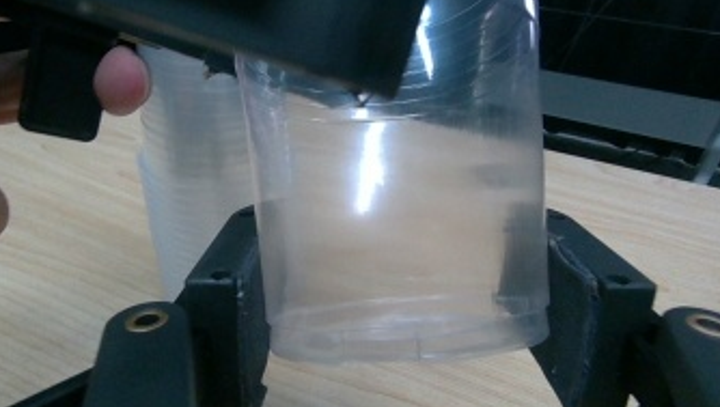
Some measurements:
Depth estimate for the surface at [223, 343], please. 7.1 cm
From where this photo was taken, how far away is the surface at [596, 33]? 154.6 cm
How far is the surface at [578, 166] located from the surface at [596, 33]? 132.6 cm
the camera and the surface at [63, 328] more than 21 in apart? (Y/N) N
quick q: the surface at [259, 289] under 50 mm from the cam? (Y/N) N
